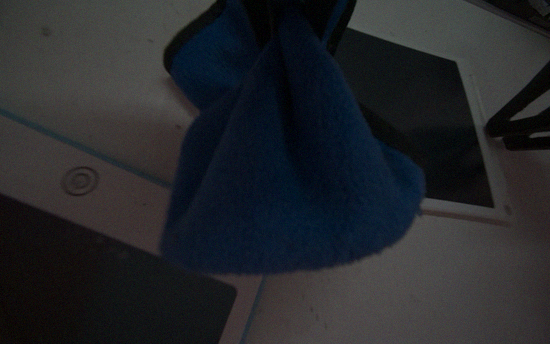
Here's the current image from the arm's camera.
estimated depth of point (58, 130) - 9.8 cm.
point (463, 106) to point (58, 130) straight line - 31.1 cm.
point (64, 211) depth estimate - 9.0 cm.
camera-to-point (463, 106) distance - 19.0 cm.
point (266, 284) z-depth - 10.5 cm.
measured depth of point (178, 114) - 11.7 cm.
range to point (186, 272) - 9.6 cm.
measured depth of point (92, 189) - 9.5 cm.
